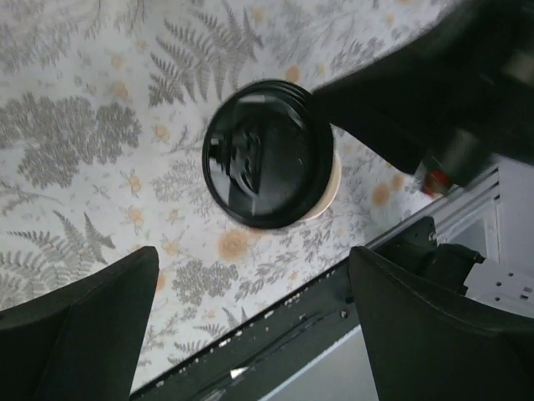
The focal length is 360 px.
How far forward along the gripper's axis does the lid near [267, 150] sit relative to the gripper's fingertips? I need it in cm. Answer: 9.2 centimeters
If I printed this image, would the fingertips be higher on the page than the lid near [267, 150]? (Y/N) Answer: N
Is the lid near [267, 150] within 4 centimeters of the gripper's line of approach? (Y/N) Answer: Y
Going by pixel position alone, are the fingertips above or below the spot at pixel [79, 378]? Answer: above
